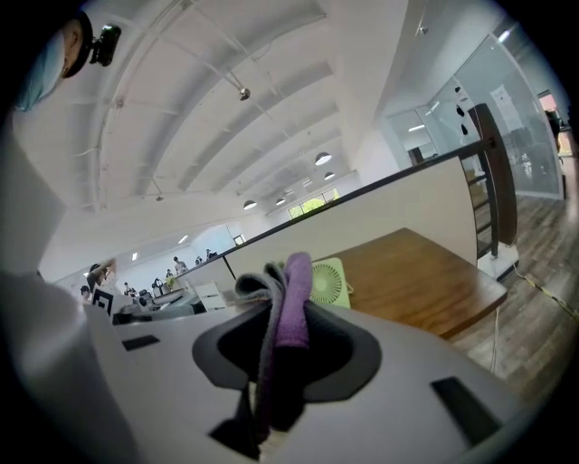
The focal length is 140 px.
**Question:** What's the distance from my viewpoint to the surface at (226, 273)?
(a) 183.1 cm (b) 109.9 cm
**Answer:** b

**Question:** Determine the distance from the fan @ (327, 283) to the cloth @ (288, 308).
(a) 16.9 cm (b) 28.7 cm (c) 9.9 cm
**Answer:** b

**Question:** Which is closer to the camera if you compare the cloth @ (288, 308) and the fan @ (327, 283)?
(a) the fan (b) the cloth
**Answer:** b

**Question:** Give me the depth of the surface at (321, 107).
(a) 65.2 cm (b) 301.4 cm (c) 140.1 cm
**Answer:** b

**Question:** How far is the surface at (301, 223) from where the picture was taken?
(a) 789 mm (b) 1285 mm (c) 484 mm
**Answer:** a

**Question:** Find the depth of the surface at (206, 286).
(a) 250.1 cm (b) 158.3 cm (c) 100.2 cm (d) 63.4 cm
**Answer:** c

